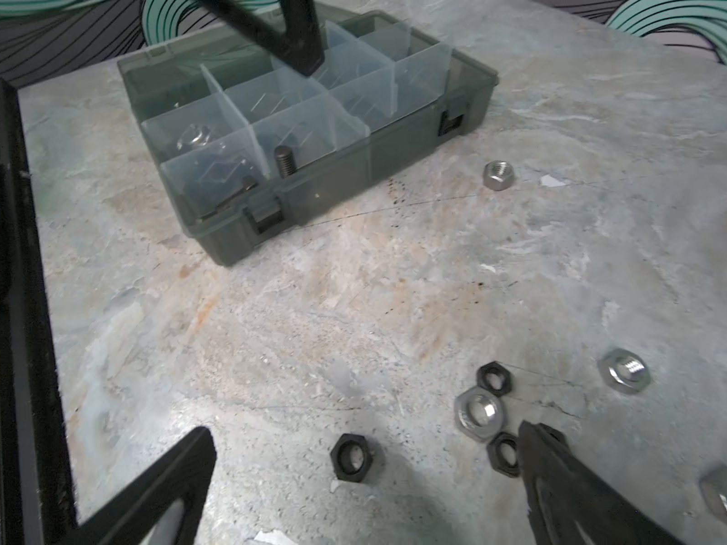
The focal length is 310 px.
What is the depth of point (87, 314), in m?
0.229
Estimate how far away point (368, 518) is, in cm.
15.7
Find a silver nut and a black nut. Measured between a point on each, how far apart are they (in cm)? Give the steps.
Silver nut: pixel (478, 426), depth ≈ 16.8 cm
Black nut: pixel (351, 473), depth ≈ 15.9 cm
Difference across the image ≈ 7.2 cm
Depth difference = 16.8 - 15.9 = 0.9 cm
Distance = sqrt(difference across the image^2 + depth difference^2) = sqrt(7.2^2 + 0.9^2) = 7.3 cm
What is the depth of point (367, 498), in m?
0.162
